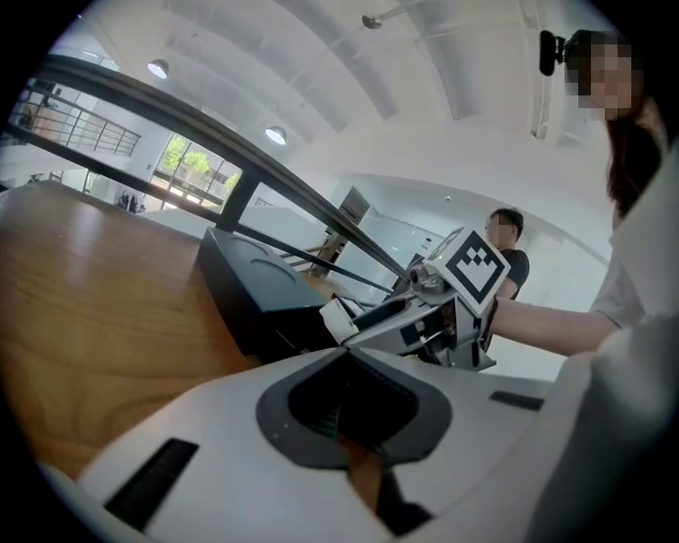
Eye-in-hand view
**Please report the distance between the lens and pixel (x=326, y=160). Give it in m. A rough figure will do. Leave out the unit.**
3.4

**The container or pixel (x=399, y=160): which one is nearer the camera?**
container

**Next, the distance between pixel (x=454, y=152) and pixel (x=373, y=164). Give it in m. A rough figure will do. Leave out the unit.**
1.3

